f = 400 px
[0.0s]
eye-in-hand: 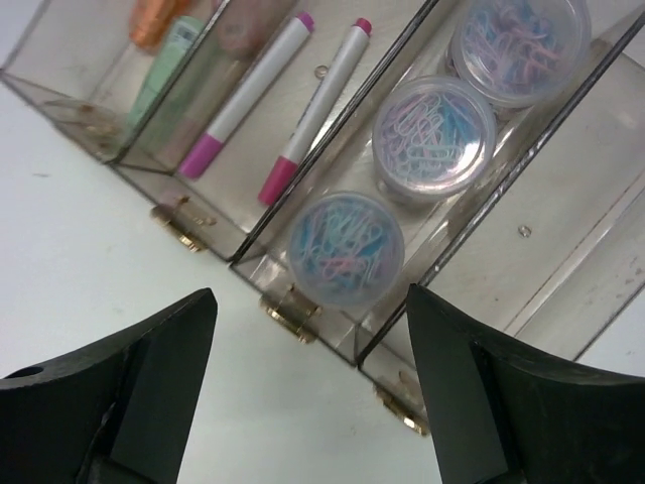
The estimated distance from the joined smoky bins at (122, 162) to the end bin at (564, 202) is 25.2 cm.
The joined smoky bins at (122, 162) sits 20.6 cm from the camera.
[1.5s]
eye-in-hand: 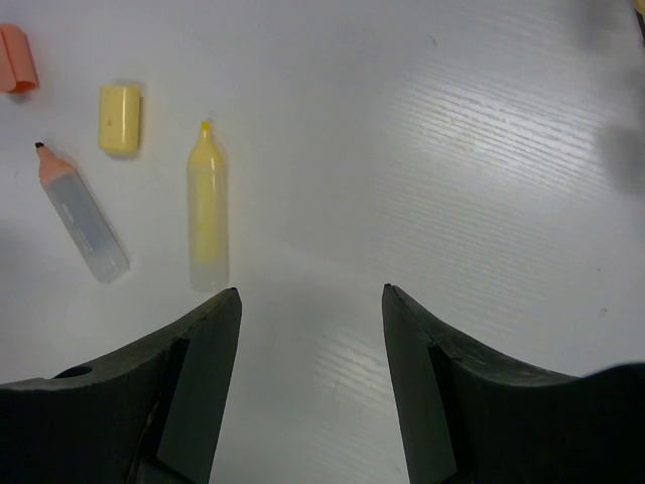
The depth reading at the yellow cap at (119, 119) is 24.1 cm.
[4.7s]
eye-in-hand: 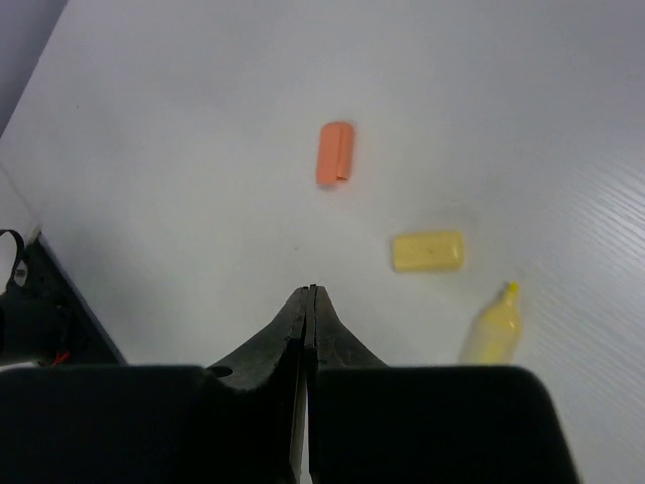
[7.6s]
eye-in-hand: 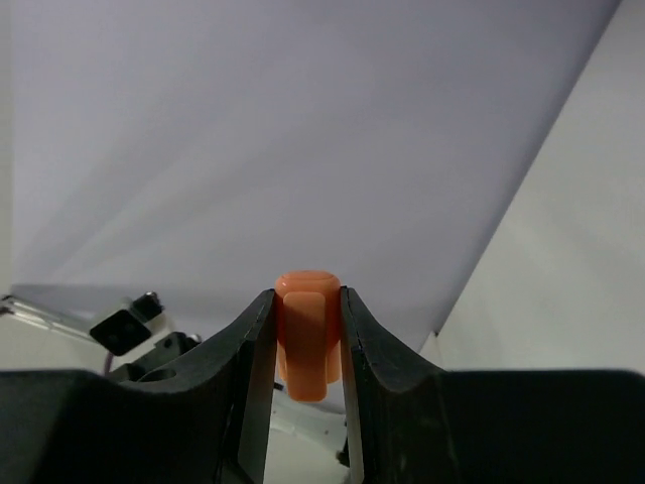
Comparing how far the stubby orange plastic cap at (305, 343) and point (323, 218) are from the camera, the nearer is the stubby orange plastic cap at (305, 343).
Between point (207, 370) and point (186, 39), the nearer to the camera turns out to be point (207, 370).
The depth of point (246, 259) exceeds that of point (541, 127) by 17.5 cm.
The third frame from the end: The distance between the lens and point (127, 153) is 25.3 cm.
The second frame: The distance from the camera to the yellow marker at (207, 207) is 23.9 cm.
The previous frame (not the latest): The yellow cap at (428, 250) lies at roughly 23.9 cm from the camera.
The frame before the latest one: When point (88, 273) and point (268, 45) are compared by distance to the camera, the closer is point (268, 45).
